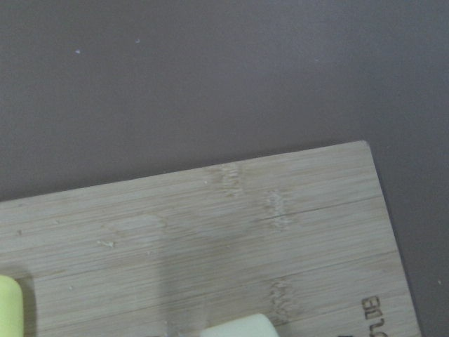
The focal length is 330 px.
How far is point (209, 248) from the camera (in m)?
0.170
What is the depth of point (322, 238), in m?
0.178
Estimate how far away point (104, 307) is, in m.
0.159
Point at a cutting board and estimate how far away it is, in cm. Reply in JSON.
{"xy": [283, 236], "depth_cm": 17.6}
